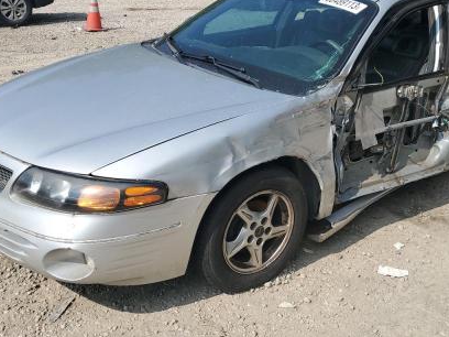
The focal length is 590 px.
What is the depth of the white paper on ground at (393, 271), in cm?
356.8
